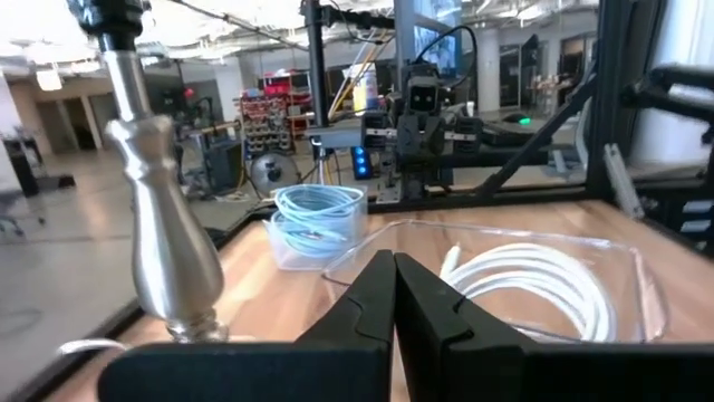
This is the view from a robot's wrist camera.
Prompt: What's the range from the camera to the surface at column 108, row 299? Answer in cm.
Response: 236.2 cm.

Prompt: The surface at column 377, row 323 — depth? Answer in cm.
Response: 6.4 cm.

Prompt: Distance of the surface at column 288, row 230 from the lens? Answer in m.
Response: 0.529 m.

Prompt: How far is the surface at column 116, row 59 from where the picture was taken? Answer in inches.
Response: 8.7 in.

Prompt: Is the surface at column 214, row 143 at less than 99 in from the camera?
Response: Nope.

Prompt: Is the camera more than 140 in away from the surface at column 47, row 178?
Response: Yep.

